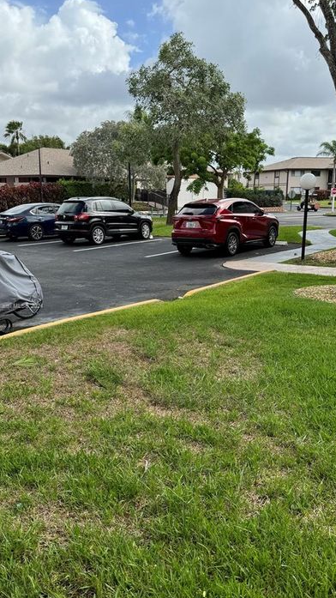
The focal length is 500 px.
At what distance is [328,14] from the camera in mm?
12147

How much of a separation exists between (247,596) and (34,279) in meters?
6.42

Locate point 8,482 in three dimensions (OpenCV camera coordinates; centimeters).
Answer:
(-87, 100, 272)

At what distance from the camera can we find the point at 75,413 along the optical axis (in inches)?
142

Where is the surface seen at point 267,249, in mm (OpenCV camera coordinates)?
(3170, -1579, 16079)

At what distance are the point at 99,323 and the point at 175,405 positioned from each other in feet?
8.45

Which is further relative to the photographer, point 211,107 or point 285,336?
point 211,107

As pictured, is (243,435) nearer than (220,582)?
No

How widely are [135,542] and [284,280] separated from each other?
318 inches

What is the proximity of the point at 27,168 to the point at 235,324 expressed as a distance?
50593 millimetres

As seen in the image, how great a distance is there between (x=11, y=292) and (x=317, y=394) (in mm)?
4577

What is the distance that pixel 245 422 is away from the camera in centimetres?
340

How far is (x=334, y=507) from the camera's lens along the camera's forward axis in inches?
96.5

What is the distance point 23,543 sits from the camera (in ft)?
7.35

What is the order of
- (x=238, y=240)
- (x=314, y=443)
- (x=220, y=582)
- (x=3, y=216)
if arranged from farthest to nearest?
1. (x=3, y=216)
2. (x=238, y=240)
3. (x=314, y=443)
4. (x=220, y=582)

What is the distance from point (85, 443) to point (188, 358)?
181 centimetres

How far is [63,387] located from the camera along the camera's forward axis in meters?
4.06

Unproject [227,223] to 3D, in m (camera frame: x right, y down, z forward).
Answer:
(1.65, -2.09, 14.02)

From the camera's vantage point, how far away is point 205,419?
3456 mm

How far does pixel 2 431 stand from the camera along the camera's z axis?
3.32 m

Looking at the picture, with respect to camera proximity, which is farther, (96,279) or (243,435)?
(96,279)

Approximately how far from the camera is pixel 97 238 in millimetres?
17846

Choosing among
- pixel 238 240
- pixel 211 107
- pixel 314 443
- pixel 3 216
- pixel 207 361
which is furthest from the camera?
pixel 211 107
